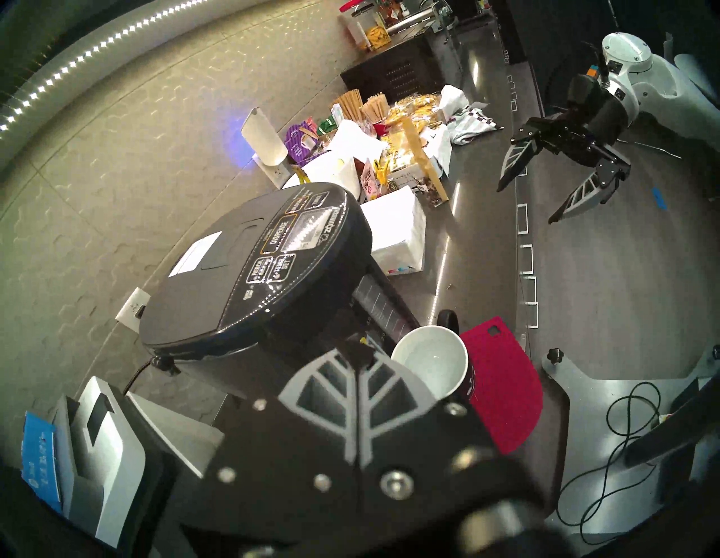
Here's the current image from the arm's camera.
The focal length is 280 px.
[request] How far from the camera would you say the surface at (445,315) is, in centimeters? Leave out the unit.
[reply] 36.1
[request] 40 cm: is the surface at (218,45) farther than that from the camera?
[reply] Yes
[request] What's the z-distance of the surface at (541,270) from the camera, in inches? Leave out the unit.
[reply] 51.8
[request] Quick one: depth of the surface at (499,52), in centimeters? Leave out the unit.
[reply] 124.9
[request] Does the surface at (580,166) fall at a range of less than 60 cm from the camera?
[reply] No
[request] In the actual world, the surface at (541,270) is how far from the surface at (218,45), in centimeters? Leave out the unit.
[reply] 160.4
